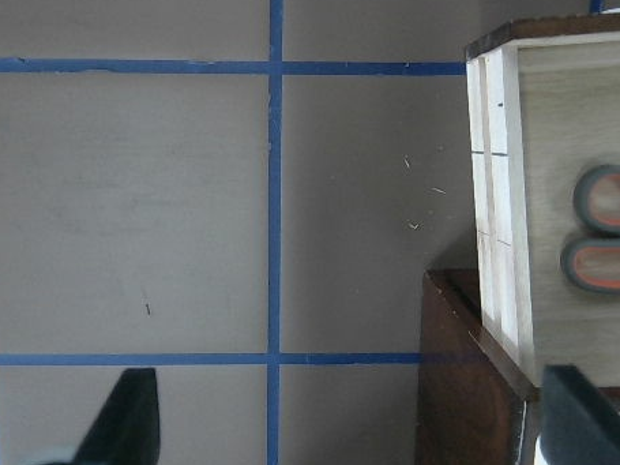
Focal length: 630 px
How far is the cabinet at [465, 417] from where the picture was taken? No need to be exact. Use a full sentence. In camera coordinates, the cabinet at [465, 417] has a depth of 42cm.
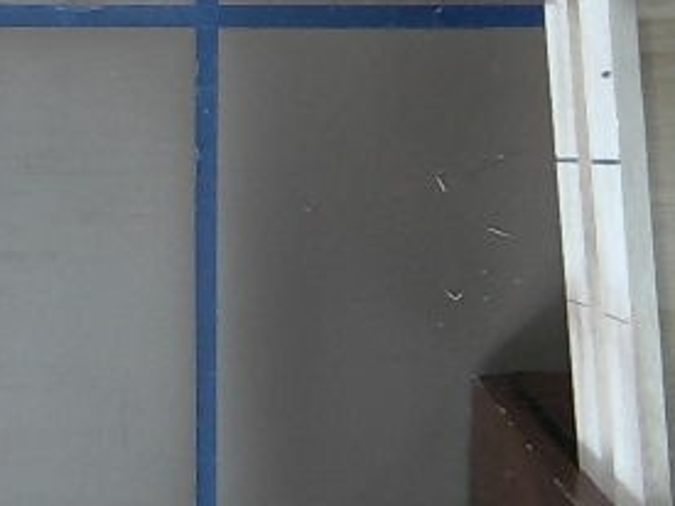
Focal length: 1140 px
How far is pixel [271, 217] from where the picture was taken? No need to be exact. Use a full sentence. In camera coordinates, pixel [271, 217] has a depth of 50cm.
